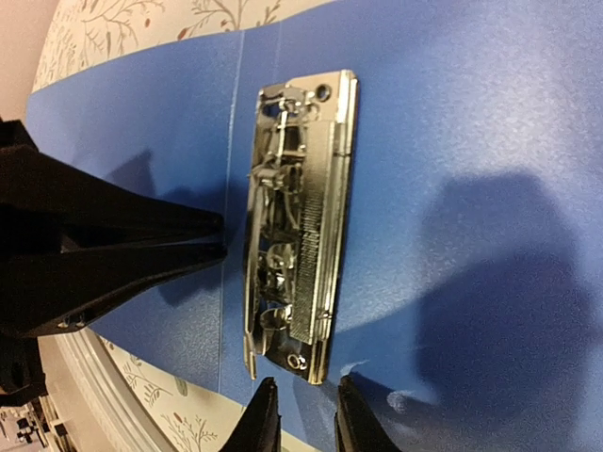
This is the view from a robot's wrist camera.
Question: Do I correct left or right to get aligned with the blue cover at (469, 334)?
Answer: right

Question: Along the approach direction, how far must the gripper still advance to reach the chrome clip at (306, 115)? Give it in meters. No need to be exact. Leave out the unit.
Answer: 0.04

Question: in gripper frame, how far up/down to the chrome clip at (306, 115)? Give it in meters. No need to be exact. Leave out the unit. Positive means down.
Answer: -0.08

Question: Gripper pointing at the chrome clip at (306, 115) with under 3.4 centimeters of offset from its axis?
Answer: No.

